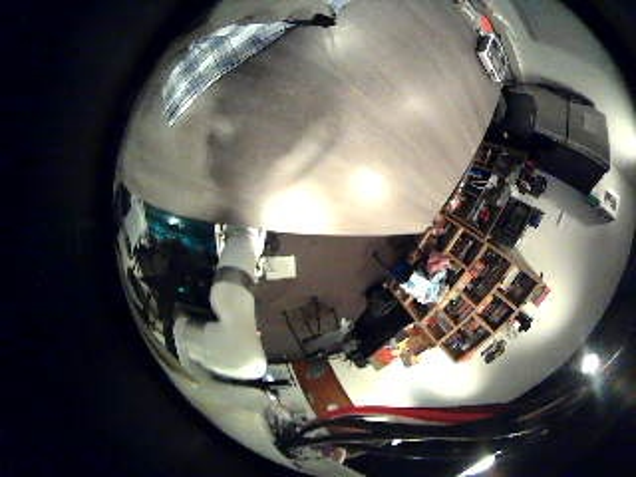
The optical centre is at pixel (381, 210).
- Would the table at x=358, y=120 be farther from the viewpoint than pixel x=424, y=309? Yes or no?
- No.
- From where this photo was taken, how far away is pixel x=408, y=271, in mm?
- 1976 millimetres from the camera.
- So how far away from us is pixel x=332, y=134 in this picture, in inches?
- Somewhere near 9.6 inches.
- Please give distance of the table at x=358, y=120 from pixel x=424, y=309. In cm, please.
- Roughly 254.2 centimetres in a straight line.
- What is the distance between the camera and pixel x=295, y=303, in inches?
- 55.6 inches, roughly.
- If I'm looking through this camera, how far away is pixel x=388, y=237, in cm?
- Looks like 172.9 centimetres.
